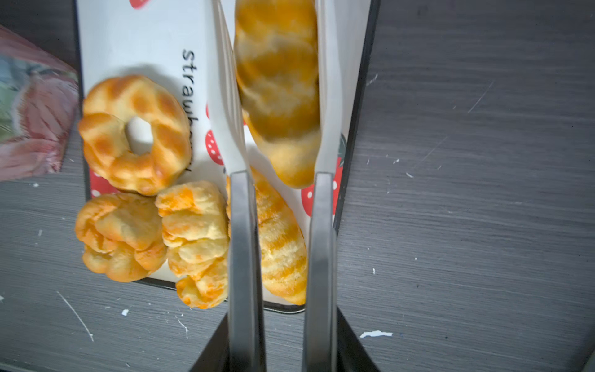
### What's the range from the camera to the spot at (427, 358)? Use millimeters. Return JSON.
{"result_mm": 229}

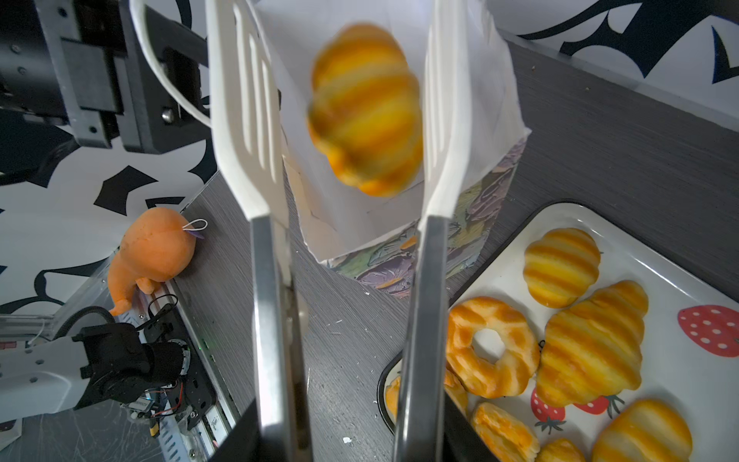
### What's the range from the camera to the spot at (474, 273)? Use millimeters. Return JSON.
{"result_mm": 338}

